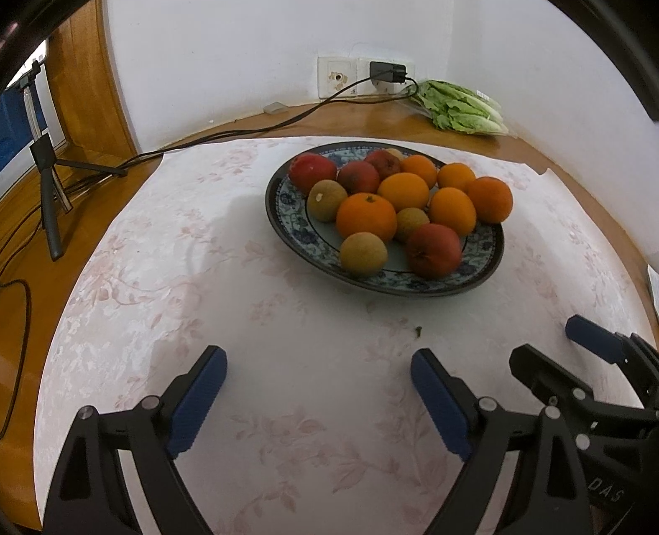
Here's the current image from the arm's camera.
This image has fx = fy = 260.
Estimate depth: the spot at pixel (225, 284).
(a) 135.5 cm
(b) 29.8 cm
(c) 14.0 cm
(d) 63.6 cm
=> c
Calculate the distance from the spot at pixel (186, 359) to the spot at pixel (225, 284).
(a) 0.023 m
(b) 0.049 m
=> b
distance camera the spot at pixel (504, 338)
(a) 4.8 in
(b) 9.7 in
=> a
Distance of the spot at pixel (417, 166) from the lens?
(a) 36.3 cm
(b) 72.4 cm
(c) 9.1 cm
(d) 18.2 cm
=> d
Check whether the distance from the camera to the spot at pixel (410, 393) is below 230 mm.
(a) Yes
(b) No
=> a
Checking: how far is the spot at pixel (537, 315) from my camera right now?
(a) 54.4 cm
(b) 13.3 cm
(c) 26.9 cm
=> b
